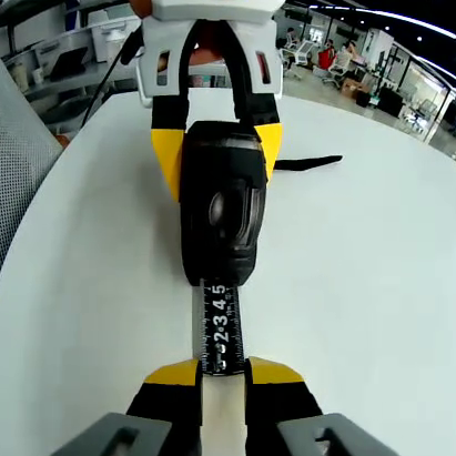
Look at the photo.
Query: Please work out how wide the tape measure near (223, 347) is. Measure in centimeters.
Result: Close to 2.2 centimeters.
